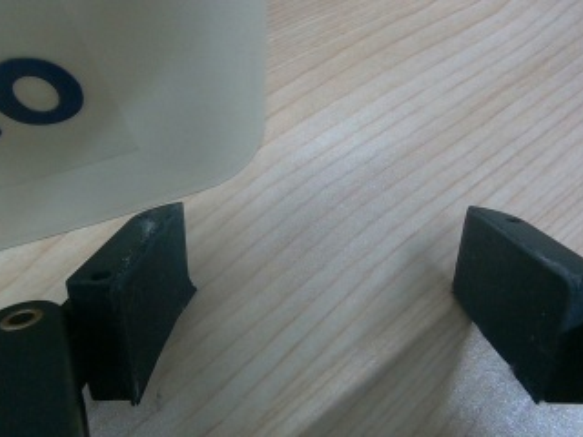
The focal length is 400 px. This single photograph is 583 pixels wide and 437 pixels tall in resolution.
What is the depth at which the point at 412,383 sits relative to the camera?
0.093 m

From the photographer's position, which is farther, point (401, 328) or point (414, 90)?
point (414, 90)

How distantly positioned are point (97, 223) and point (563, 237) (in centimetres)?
13.1

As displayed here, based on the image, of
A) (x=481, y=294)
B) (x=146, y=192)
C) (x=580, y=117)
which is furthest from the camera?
(x=580, y=117)

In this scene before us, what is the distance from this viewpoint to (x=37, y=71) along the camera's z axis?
0.214ft

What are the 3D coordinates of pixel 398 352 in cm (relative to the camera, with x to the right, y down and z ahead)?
(2.6, 3.3, 9.6)

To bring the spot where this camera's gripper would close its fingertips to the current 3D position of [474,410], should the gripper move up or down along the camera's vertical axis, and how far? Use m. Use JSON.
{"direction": "down", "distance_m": 0.038}

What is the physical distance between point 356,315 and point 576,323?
4.8 centimetres

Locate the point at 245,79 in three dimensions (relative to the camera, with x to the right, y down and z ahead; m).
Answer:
(-0.011, -0.032, 0.090)

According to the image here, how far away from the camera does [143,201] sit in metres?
0.106

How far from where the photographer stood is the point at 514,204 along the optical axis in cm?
11.6

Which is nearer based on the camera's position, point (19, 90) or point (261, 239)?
point (19, 90)

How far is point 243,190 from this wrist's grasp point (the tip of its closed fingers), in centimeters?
2.7

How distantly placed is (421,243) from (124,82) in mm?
83

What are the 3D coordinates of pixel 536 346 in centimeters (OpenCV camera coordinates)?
(4.3, 2.2, 6.9)

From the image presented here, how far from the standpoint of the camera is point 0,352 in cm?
5.3

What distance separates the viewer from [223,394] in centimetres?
9.1

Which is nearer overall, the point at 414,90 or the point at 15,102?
the point at 15,102

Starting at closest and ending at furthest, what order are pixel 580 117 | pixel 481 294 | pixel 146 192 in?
pixel 481 294
pixel 146 192
pixel 580 117

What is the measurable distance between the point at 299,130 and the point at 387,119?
0.096ft

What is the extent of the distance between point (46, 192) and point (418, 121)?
0.109 m

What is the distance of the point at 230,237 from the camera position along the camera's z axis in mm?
109

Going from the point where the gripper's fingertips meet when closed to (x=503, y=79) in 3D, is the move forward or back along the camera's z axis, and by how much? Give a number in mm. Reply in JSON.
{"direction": "forward", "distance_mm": 27}

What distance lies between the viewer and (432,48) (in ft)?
0.480

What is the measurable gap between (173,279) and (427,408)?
0.211 ft

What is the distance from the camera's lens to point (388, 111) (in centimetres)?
13.1

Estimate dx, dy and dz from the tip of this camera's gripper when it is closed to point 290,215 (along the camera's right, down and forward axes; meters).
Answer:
(-0.009, -0.007, 0.000)
